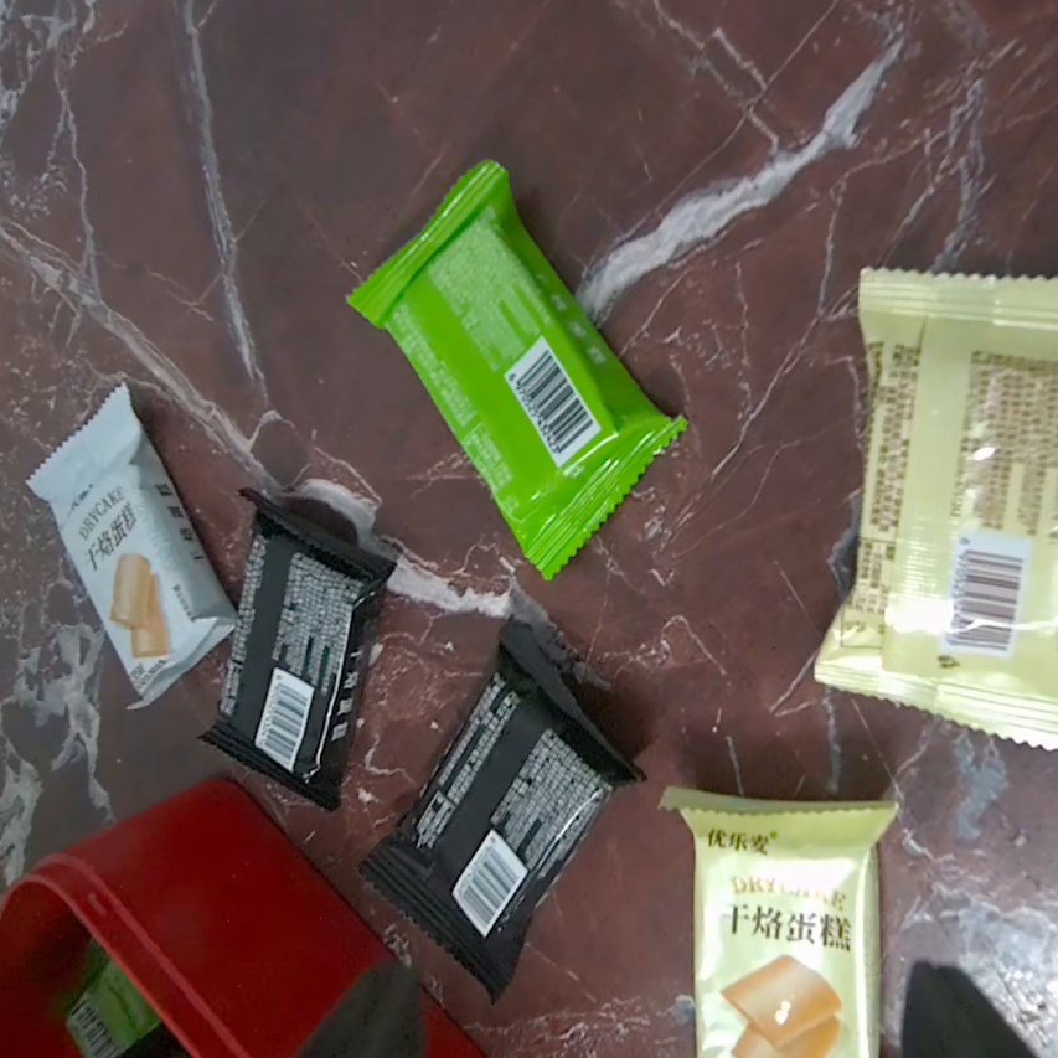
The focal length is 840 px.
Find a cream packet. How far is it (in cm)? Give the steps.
Position in the image: (102, 484)
Endpoints: (75, 431), (195, 661)
Size in the image = √((195 − 75)² + (661 − 431)²) = 259 px
Actual size ≈ 8.5 cm
Depth = focal length × actual size ÷ size in the image = 840 × 8.5 ÷ 259 = 27.6 cm
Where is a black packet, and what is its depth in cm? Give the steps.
Position in the image: (466, 866)
Endpoints: (437, 767), (572, 852)
Size in the image = √((572 − 437)² + (852 − 767)²) = 160 px
Actual size ≈ 4.4 cm
Depth = focal length × actual size ÷ size in the image = 840 × 4.4 ÷ 160 = 23.1 cm
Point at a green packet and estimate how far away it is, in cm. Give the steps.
Position in the image: (557, 427)
Endpoints: (422, 232), (616, 503)
Size in the image = √((616 − 422)² + (503 − 232)²) = 333 px
Actual size ≈ 8.2 cm
Depth = focal length × actual size ÷ size in the image = 840 × 8.2 ÷ 333 = 20.7 cm
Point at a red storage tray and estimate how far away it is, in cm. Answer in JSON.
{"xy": [194, 887], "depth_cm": 24.4}
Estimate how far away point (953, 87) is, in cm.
17.7
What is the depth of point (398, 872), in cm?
24.5
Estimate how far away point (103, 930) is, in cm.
22.4
